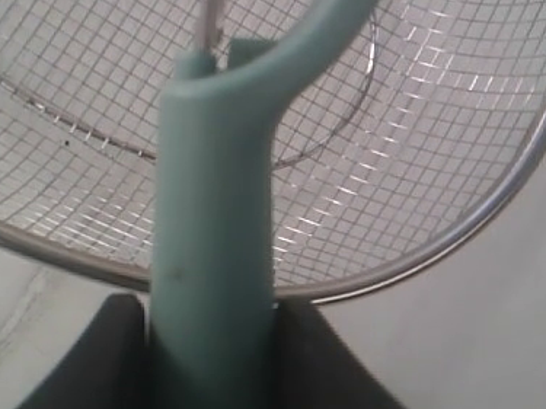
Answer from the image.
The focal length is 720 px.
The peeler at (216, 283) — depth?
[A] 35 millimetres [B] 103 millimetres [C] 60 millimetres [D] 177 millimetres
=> [B] 103 millimetres
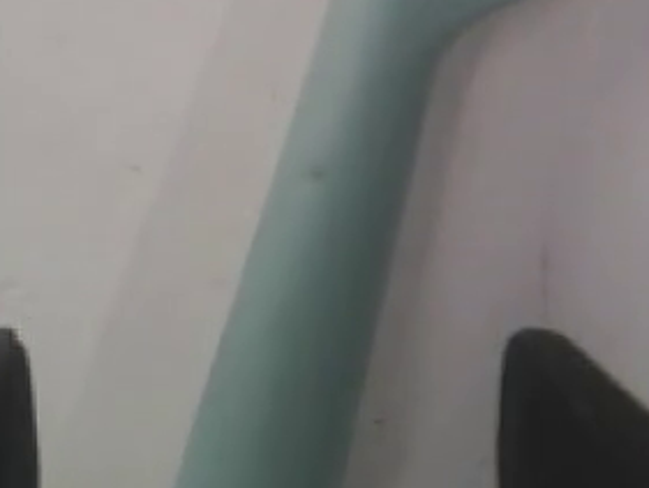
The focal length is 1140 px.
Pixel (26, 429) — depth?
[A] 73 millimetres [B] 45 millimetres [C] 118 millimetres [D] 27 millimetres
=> [C] 118 millimetres
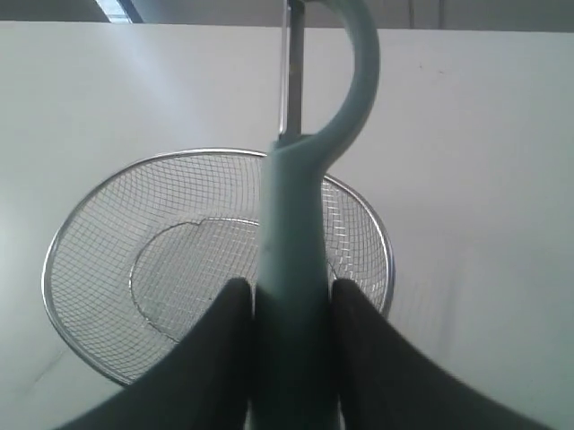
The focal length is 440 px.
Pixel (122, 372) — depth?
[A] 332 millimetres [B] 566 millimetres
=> [A] 332 millimetres
